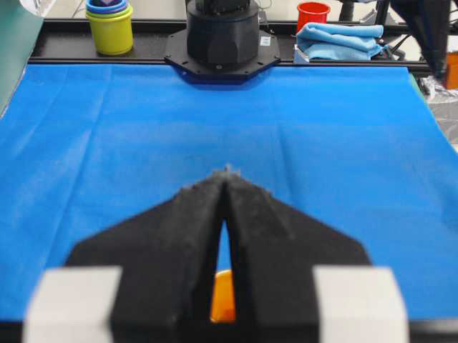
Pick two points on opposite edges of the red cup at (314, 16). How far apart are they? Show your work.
Actual size ≈ 6.1 cm
Edge pixels: (298, 16), (327, 16)
Size in the image = 327 - 298 = 29 px
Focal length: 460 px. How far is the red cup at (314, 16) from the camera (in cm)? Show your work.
Depth = focal length · actual size / size in the image = 460 · 6.1 / 29 = 96.8 cm
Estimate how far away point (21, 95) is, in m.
0.757
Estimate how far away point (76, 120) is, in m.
0.699
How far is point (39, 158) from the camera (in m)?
0.626
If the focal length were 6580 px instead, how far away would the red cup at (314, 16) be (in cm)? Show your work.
Depth = focal length · actual size / size in the image = 6580 · 6.1 / 29 = 1384.1 cm
